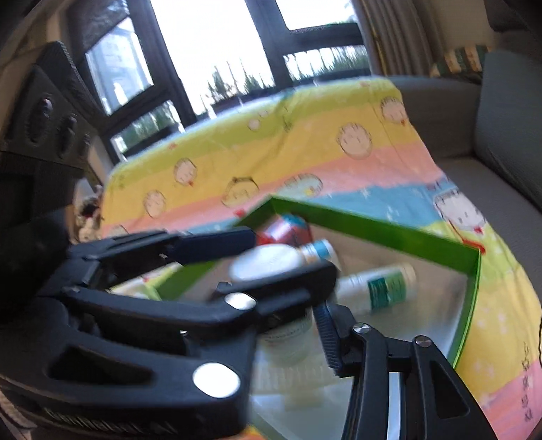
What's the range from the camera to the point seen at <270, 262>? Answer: around 0.108 m
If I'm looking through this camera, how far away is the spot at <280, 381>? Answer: around 0.161 m
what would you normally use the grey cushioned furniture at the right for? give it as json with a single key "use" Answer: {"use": "sitting or lounging on"}
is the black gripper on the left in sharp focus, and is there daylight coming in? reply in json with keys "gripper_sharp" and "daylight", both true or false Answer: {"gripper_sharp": false, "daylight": true}
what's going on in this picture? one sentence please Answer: a black robotic gripper is reaching into a white bin with a green rim that holds a few containers, with a colorful patterned fabric, a grey couch and windows behind it.
